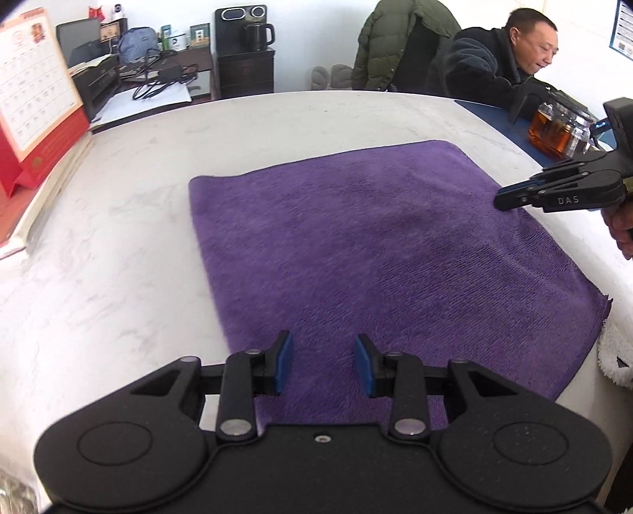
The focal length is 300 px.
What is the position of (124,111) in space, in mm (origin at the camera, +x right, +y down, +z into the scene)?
(-425, -342, 454)

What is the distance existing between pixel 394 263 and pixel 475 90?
744 millimetres

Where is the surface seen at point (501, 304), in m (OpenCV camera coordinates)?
(0.136, 0.026, 0.193)

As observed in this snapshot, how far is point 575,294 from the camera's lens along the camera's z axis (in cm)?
20.5

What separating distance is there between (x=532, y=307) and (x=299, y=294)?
0.184 m

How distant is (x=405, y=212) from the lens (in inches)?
9.77

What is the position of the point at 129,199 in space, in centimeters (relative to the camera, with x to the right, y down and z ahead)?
(-19.9, -7.3, 24.8)

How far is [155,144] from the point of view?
0.323 meters

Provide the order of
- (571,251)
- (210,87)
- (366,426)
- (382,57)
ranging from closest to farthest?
(366,426), (571,251), (210,87), (382,57)

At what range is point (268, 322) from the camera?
17.3 centimetres

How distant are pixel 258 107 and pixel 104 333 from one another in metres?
0.384

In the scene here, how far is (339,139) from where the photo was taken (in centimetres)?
33.9

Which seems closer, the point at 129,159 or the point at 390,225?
the point at 390,225

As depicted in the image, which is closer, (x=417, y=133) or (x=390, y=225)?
(x=390, y=225)

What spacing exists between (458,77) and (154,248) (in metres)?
0.865

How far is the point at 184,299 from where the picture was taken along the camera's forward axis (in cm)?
18.5

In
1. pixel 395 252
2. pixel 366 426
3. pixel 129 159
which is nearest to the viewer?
pixel 366 426

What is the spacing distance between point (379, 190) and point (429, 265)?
94mm

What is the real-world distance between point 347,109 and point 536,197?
0.320 metres

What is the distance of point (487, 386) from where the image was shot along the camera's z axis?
0.251ft

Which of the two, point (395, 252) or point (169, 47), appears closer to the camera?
point (395, 252)

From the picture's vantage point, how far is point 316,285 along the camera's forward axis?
193 mm

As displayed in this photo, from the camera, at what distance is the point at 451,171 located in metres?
0.306
